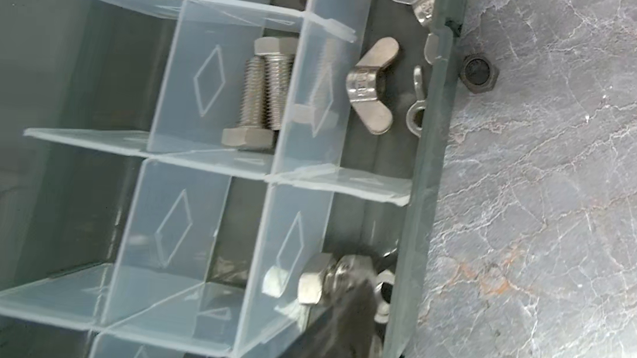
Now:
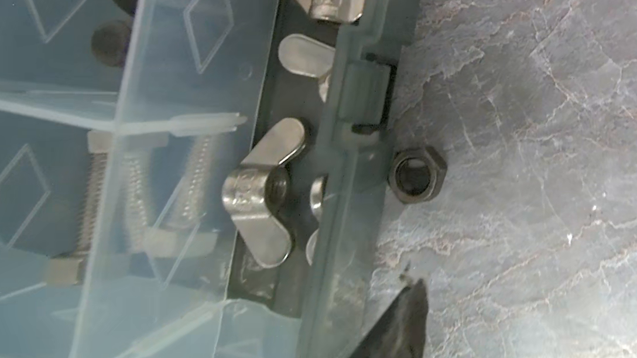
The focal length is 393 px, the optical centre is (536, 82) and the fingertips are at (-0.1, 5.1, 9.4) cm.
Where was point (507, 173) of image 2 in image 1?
[541, 74]
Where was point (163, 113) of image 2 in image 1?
[324, 15]
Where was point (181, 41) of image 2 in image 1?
out of view
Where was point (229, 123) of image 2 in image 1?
[350, 36]
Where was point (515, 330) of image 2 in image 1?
[549, 186]
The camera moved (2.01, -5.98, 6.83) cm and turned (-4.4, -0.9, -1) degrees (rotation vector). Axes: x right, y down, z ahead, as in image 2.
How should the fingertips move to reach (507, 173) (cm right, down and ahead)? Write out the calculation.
Same point in image 1: (541, 74)
Lens distortion: small
Without the rotation = (541, 74) rotated by (4.4, 0.9, 1) degrees = (548, 44)
Parallax in y = 44 - 173 = -129 px
Pixels from centre = 44 - 82 = -38 px
Depth = (focal length · move down - pixels from centre · move ahead) / parallax = (393 · (-5.98) - (-38) · 6.83) / (-129) = (-2350.14 - (-259.54)) / (-129) = -2090.6 / (-129) = 16.2 cm
Right of the camera ≈ -1.2 cm
Down from the camera ≈ 3.5 cm
Offset = (right, down, depth) - fingertips = (-1.2, 3.5, 16.2) - (-0.1, 5.1, 9.4) = (-1.1, -1.6, 6.8) cm
Is that point where the fingertips would close? no
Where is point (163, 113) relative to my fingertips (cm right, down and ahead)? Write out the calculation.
Same point in image 1: (324, 15)
Lens distortion: small
Without the rotation = (324, 15) rotated by (4.4, 0.9, 1) degrees = (330, -20)
Parallax in x = 330 - 163 = 167 px
Pixels from centre = 330 - 536 = -206 px
Depth = (focal length · move right - pixels from centre · move ahead) / parallax = (393 · 2.01 - (-206) · 6.83) / 167 = (789.93 - (-1406.98)) / 167 = 2196.91 / 167 = 13.2 cm
Right of the camera = (x - centre x) · depth / focal length = (163 - 536) · 13.2 / 393 = -12.5 cm
Down from the camera = (y - centre y) · depth / focal length = (113 - 82) · 13.2 / 393 = 1.0 cm
Offset = (right, down, depth) - fingertips = (-12.5, 1.0, 13.2) - (-0.1, 5.1, 9.4) = (-12.4, -4.1, 3.8) cm
Is that point where the fingertips would close? no
